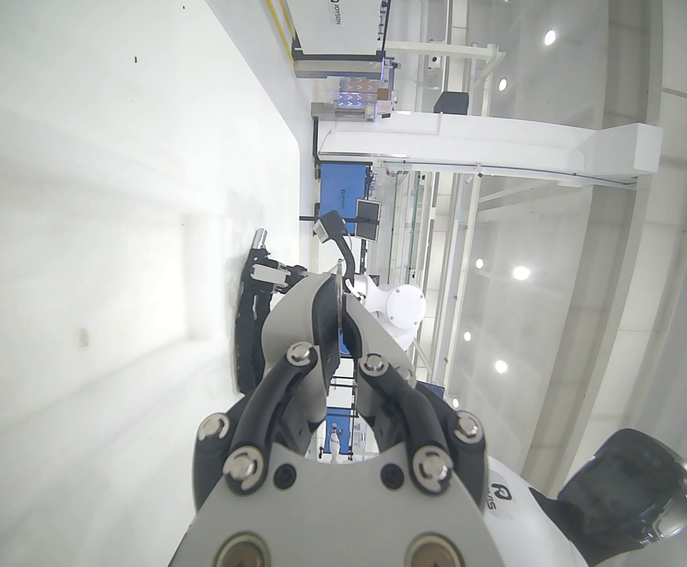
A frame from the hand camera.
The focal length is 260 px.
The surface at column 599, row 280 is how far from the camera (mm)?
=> ~3679 millimetres
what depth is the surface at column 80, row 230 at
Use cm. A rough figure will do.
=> ~14 centimetres
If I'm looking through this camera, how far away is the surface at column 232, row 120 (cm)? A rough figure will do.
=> ~35 centimetres
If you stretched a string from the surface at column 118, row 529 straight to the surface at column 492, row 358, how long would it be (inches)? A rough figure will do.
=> ~234 inches
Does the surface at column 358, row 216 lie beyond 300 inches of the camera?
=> no
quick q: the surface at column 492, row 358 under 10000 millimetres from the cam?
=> yes
